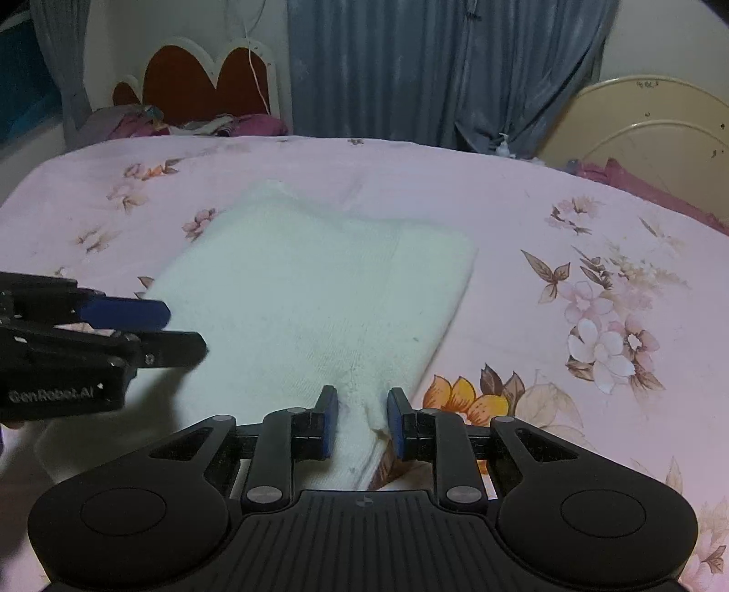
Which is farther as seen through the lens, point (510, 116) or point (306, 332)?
point (510, 116)

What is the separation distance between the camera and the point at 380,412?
137mm

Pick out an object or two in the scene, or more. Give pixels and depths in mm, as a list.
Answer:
- cloth [310, 292]: 176 mm
- bed sheet [547, 219]: 314 mm
- red heart-shaped headboard [205, 87]: 1346 mm

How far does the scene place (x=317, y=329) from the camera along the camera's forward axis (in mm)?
163

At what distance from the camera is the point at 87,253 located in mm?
290

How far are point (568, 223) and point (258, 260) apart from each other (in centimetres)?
31.3

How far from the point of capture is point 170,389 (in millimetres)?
144

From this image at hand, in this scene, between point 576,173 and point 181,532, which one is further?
point 576,173

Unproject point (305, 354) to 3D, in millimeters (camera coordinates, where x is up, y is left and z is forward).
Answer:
(-17, 28, 156)

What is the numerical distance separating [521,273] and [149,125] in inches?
77.18

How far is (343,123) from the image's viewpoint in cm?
135.7

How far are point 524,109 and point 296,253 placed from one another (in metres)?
1.37

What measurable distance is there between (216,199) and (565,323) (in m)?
0.37

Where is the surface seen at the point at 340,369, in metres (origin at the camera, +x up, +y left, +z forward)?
(-0.024, 0.012, 0.151)

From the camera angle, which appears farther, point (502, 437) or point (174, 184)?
point (174, 184)

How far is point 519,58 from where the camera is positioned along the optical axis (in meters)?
0.94

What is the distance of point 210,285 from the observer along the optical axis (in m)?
0.18

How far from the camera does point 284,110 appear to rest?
4.570 ft
